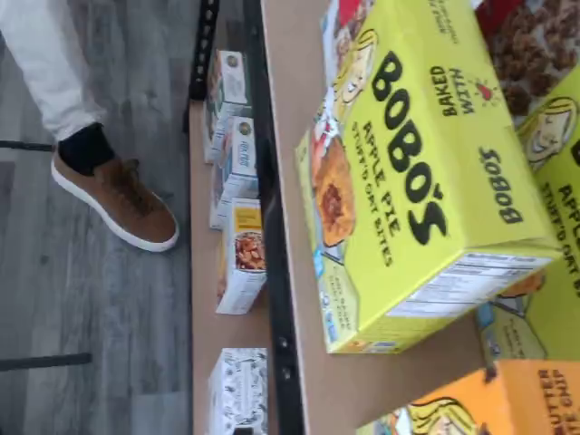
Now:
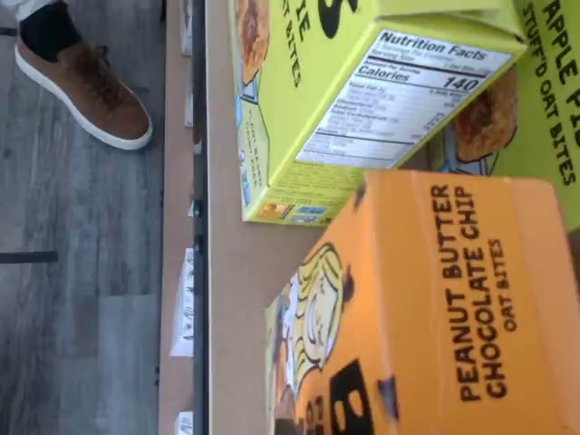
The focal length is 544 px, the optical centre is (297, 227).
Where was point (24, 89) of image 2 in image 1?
[59, 199]
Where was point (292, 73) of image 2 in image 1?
[382, 255]
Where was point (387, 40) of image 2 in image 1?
[469, 256]
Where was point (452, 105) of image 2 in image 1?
[508, 283]
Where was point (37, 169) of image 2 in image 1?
[72, 274]
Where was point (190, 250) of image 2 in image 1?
[229, 350]
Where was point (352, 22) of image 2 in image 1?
[442, 241]
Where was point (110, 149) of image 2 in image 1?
[139, 251]
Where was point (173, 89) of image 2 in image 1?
[198, 194]
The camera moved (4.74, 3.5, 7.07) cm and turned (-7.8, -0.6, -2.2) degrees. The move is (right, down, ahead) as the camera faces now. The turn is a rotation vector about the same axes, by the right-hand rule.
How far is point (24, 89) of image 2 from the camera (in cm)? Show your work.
In image 1: (59, 199)
Lens distortion: small
Without the rotation = (59, 199) rotated by (7.8, 0.6, 2.2) degrees = (64, 115)
Disparity in x = 64 - 24 = 40 px
Pixels from centre = 64 - 297 = -233 px
Depth = (focal length * move right - pixels from centre * move ahead) / disparity = (544 * 4.74 - (-233) * 7.07) / 40 = (2578.56 - (-1647.31)) / 40 = 4225.87 / 40 = 105.6 cm
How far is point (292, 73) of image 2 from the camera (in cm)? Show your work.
In image 1: (382, 255)
Lens distortion: small
Without the rotation = (382, 255) rotated by (7.8, 0.6, 2.2) degrees = (388, 184)
Disparity in y = 184 - 73 = 111 px
Pixels from centre = 184 - 227 = -43 px
Depth = (focal length * move down - pixels from centre * move ahead) / disparity = (544 * 3.5 - (-43) * 7.07) / 111 = (1904 - (-304.01)) / 111 = 2208.01 / 111 = 19.9 cm
